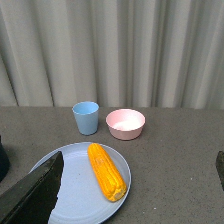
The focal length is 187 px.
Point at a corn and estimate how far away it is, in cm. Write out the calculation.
Position in the image: (106, 171)
Edge pixels: (95, 176), (115, 166)
Size in pixels = sqrt((115 - 95)**2 + (176 - 166)**2) = 22 px
Physical size ~ 4.7 cm
Distance from the camera = focal length * physical size / size in pixels = 187 * 4.7 / 22 = 39.9 cm
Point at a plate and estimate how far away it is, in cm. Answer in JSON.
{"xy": [74, 191], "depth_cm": 39.7}
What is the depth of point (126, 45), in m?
0.645
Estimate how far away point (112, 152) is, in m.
0.469
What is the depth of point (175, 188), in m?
0.406
